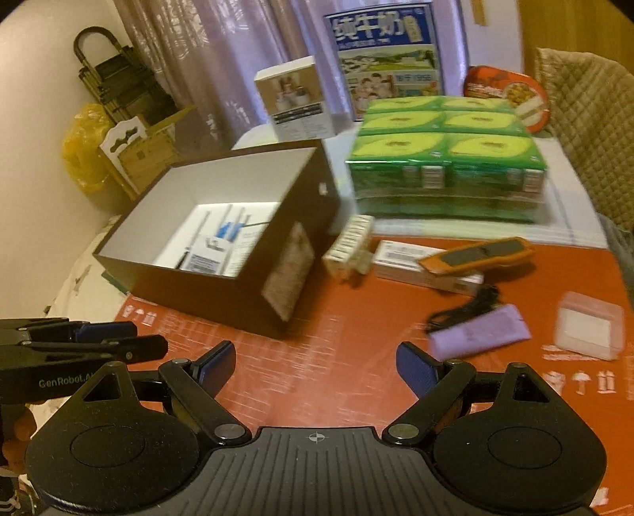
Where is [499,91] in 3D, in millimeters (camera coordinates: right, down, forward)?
(385, -386, 449)

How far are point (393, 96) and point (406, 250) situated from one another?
16.80 inches

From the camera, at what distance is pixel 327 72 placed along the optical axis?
4.260 feet

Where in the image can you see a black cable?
(468, 308)

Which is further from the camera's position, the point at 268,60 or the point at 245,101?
the point at 245,101

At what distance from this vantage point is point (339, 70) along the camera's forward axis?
54.8 centimetres

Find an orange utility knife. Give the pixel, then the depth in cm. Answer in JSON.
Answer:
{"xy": [480, 254], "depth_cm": 28.5}

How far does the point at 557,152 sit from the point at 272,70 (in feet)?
2.035

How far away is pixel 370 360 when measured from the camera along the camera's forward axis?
29.7cm

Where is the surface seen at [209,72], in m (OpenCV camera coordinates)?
(-0.655, -1.232, 1.417)

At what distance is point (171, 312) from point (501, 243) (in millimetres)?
466

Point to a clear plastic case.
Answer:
[591,326]

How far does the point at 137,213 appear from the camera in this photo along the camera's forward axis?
474 mm

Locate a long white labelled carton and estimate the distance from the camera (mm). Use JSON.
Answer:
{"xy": [412, 262], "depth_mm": 327}

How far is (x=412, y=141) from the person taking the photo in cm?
35.8

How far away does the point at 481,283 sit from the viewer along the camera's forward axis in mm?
288

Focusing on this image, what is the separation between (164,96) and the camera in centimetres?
159.3

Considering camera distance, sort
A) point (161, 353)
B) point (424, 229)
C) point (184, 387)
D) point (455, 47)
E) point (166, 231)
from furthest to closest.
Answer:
point (455, 47)
point (166, 231)
point (424, 229)
point (161, 353)
point (184, 387)

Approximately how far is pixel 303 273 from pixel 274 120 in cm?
41.5

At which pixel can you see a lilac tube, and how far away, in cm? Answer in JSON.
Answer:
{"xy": [480, 332], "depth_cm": 25.5}

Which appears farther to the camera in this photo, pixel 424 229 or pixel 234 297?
pixel 424 229

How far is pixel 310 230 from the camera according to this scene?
1.237 ft
